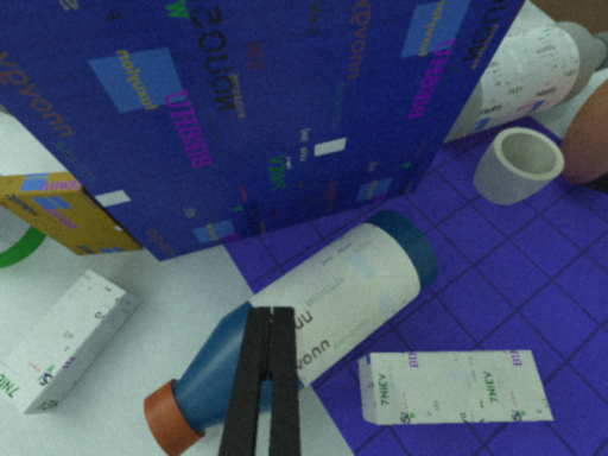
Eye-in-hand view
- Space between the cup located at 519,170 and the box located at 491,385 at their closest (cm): 10.8
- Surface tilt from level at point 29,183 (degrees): 0
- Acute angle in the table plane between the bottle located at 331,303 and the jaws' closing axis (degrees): 35
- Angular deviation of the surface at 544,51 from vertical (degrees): 72
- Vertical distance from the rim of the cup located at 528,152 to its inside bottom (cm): 3.3
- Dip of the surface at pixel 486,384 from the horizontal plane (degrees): 0
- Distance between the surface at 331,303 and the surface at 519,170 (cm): 15.7
